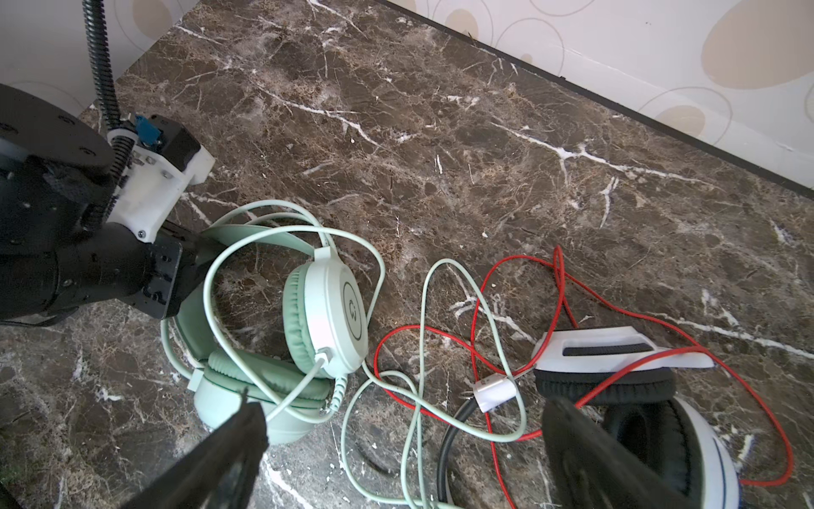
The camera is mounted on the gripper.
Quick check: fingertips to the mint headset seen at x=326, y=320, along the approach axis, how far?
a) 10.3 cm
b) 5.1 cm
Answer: a) 10.3 cm
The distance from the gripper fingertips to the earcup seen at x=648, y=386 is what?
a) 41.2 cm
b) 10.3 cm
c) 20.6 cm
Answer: c) 20.6 cm
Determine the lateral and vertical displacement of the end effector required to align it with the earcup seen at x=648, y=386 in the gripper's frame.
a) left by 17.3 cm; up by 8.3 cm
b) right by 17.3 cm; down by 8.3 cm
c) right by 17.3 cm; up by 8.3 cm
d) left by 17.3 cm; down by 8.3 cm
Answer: b) right by 17.3 cm; down by 8.3 cm
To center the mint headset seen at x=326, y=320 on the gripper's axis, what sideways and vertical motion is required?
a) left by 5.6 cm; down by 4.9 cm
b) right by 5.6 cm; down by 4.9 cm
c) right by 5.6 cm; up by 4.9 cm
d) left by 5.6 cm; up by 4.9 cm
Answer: a) left by 5.6 cm; down by 4.9 cm
